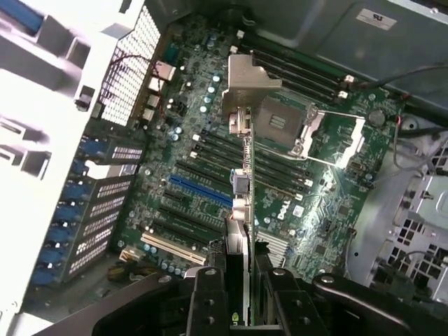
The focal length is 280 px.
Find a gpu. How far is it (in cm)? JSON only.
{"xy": [239, 203], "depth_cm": 15.6}
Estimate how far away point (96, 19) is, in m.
0.369
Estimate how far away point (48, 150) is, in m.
0.370
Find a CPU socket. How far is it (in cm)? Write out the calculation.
Pixel: (287, 125)
Endpoints: (270, 139), (285, 104)
Span in pixels = sqrt((285 - 270)^2 + (139 - 104)^2) = 38 px
Physical span: about 4.7 cm
Depth = focal length * physical span / span in pixels = 280 * 4.7 / 38 = 34.6 cm
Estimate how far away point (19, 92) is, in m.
0.367
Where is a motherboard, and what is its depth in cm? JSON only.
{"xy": [202, 160], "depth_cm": 35.1}
